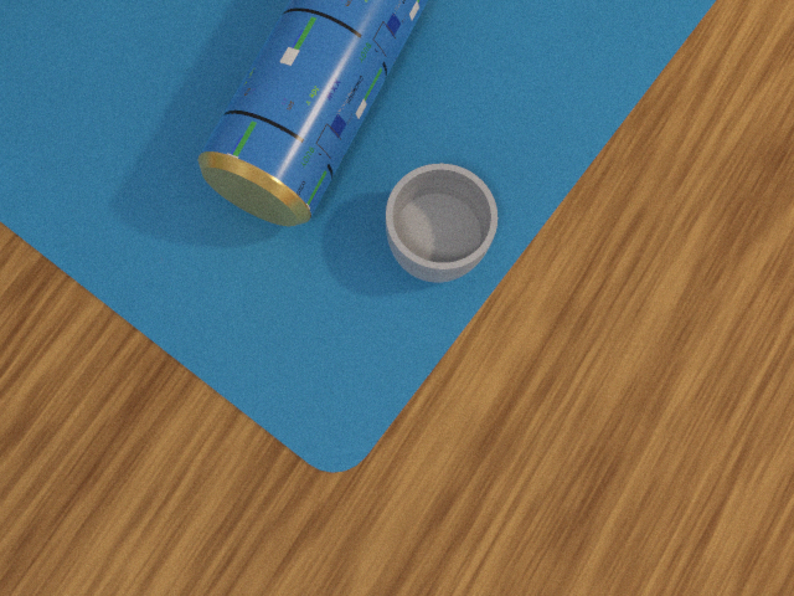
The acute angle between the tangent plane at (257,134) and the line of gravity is 84 degrees.
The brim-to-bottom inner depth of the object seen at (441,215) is 0.9 inches.
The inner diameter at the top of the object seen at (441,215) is 1.6 inches.
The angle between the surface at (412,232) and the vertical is 90 degrees.
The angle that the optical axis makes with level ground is 74 degrees.
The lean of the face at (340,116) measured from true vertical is 36 degrees.
